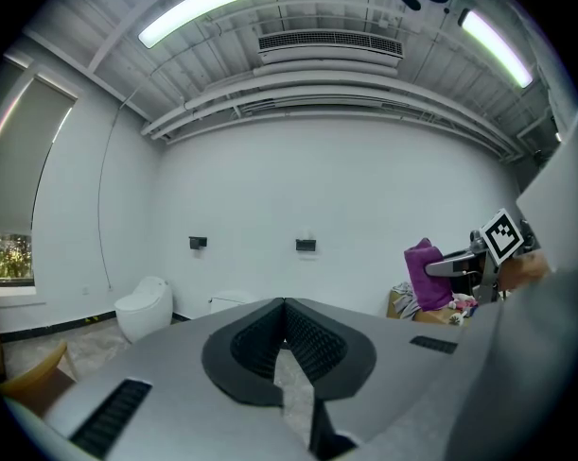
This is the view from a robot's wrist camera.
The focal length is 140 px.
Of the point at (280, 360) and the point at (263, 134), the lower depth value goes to the point at (280, 360).
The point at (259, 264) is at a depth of 1.3 m.
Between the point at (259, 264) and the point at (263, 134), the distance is 1.4 m.
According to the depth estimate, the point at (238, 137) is 1.4 m from the camera.
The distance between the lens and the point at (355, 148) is 1.2 m.
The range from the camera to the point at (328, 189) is 1.3 m.
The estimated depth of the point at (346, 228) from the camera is 1.2 m.
